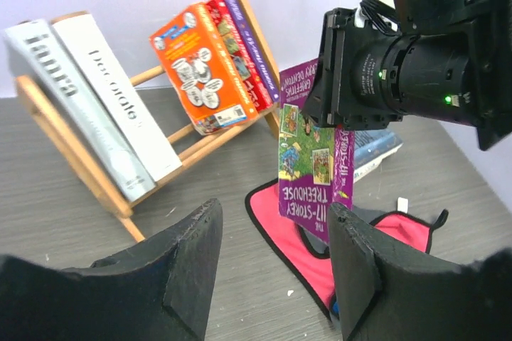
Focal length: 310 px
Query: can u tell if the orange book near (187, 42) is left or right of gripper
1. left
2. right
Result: 1. left
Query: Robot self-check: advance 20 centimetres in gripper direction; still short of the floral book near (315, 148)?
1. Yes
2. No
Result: 2. No
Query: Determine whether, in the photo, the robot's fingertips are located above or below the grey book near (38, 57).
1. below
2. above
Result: 1. below
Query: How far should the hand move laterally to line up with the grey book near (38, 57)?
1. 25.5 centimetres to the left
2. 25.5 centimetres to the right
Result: 1. 25.5 centimetres to the left
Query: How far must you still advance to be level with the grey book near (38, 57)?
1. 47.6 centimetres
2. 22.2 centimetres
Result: 2. 22.2 centimetres
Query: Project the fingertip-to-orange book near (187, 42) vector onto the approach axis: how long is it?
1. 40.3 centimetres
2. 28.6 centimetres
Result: 1. 40.3 centimetres
